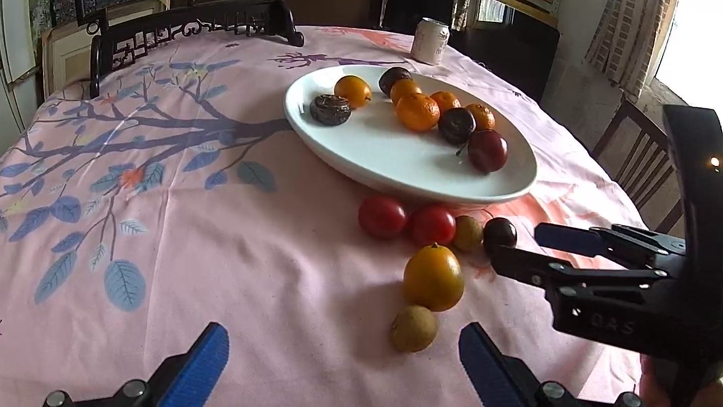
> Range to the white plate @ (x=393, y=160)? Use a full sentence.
The estimated depth of the white plate @ (x=393, y=160) from the camera is 26.4 centimetres.
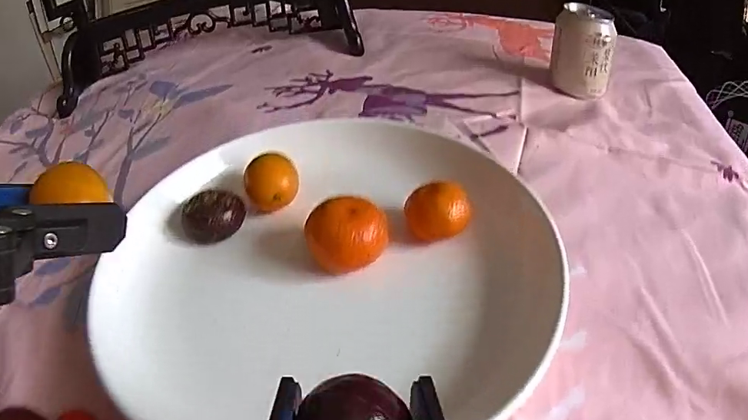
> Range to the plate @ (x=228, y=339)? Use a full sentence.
The estimated depth of the plate @ (x=228, y=339) from the camera is 23.8 centimetres.
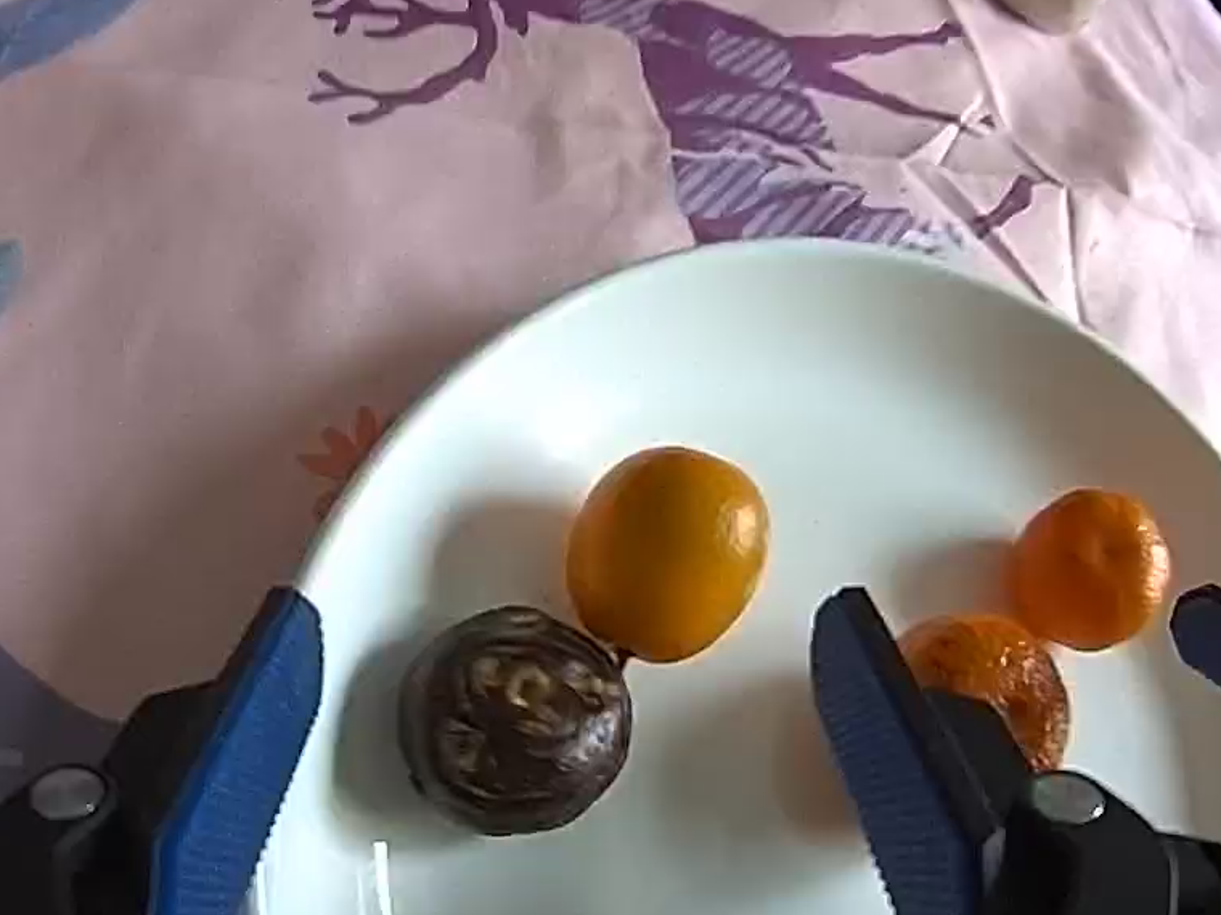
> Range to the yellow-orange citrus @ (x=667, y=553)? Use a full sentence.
The estimated depth of the yellow-orange citrus @ (x=667, y=553) from the camera is 16.9 centimetres.
